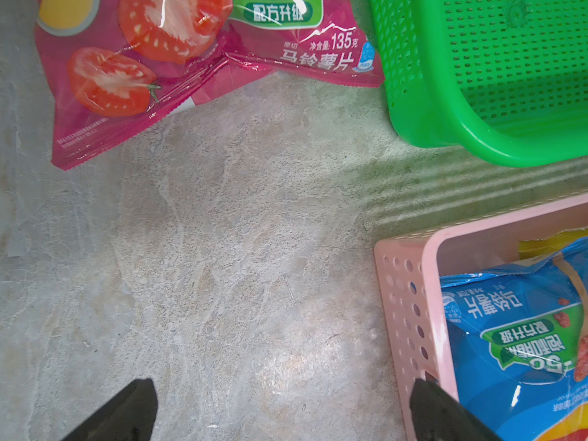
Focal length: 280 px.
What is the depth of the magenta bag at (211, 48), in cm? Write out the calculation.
Physical size ≈ 16.4 cm
Opposite edges: (45, 71), (359, 28)
Size in pixels = √((359 − 45)² + (71 − 28)²) = 317 px
Distance from the camera = focal length × physical size / size in pixels = 280 × 16.4 / 317 = 14.5 cm
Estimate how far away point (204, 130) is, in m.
0.215
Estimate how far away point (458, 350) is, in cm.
18.9
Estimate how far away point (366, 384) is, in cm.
24.3
